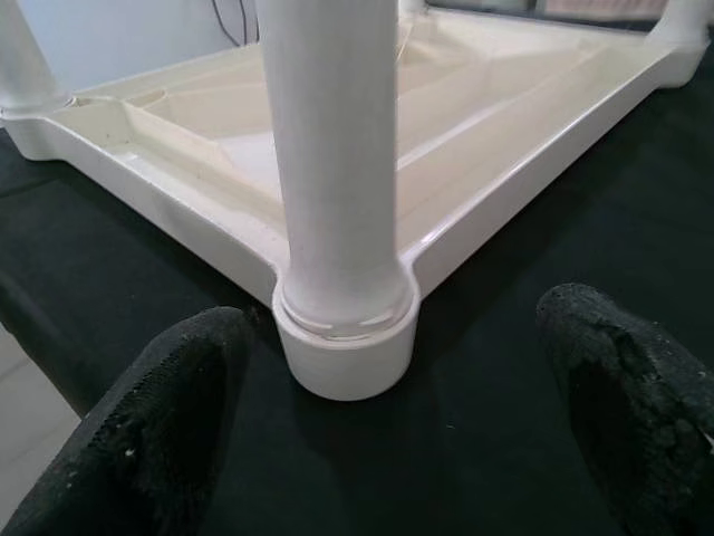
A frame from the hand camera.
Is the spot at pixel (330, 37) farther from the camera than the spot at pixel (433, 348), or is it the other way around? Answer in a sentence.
The spot at pixel (433, 348) is the farther one.
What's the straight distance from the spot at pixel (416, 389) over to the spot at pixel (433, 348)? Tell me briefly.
Around 19mm, point to point.
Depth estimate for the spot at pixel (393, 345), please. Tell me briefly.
Around 145mm.
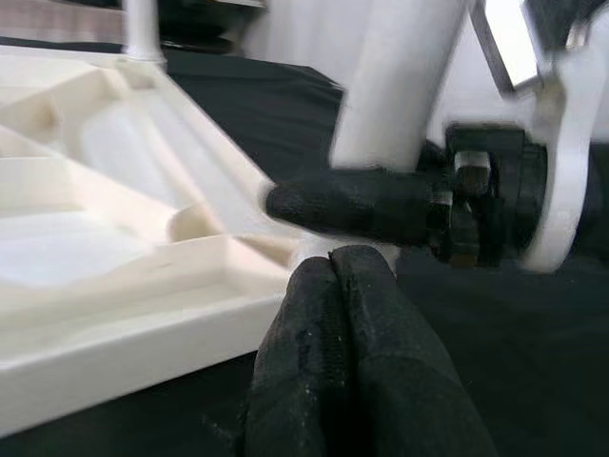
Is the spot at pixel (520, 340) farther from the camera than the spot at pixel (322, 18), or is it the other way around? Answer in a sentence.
The spot at pixel (322, 18) is the farther one.
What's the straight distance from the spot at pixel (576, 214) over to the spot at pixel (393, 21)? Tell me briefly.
Around 88mm, point to point.
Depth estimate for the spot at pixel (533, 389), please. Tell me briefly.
Around 203mm.
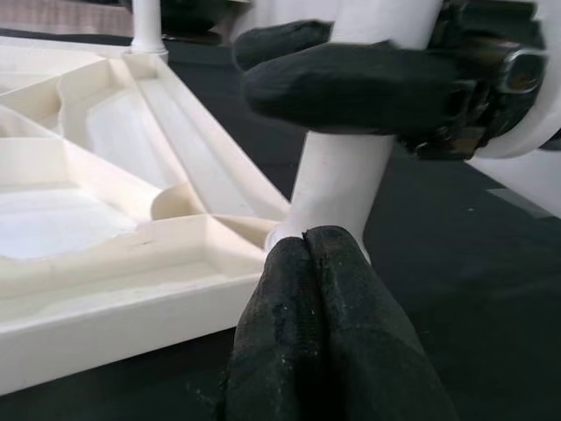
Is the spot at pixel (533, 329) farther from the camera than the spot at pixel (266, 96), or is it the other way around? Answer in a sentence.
The spot at pixel (533, 329) is the farther one.
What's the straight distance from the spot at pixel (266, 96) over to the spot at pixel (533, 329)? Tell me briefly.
Around 209mm, point to point.
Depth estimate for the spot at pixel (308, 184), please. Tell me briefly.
Around 154mm.
